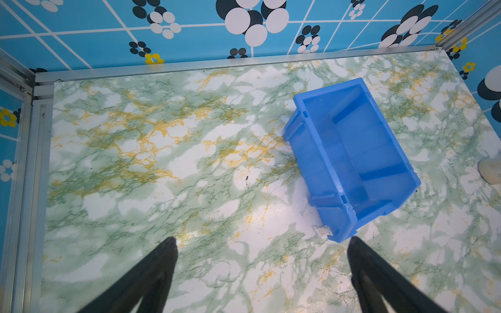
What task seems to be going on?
The gripper is open near an empty container, but no clear task can be made out yet.

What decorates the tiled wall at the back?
The wall tiles have flower-like clusters of black, white and yellow dots.

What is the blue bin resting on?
The blue bin is resting on a marble-patterned surface.

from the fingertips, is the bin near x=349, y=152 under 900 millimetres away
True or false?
true

